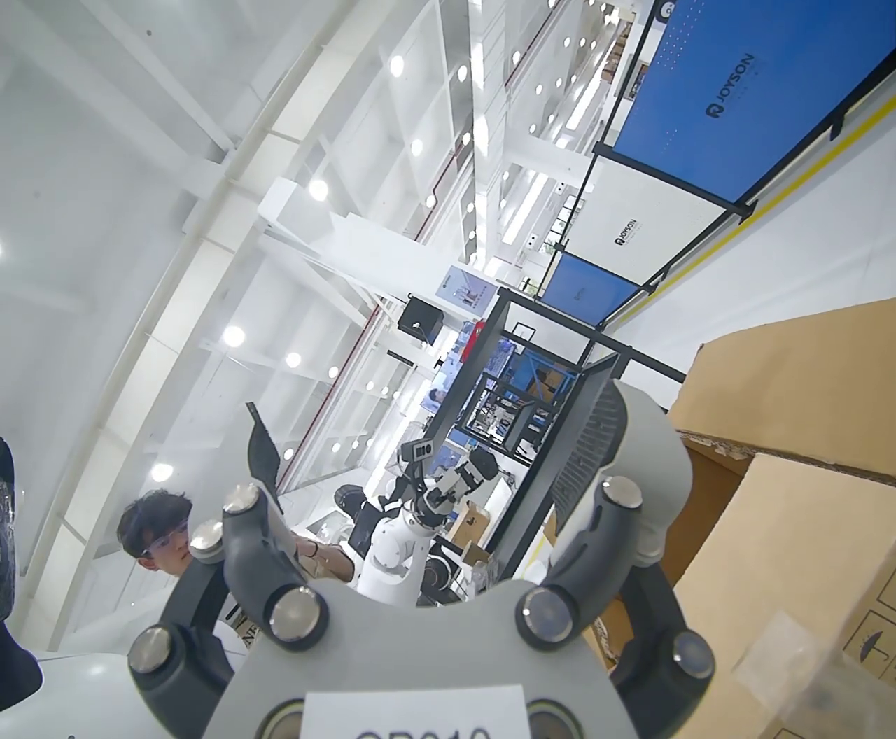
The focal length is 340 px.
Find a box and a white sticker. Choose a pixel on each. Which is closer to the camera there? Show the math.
Box: pixel (807, 388), depth ≈ 23.3 cm
White sticker: pixel (471, 712), depth ≈ 4.8 cm
Depths: 4.8 < 23.3
Closer to the camera: white sticker
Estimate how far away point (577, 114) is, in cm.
545.4
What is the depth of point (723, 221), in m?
2.366
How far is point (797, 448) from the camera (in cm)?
21.9
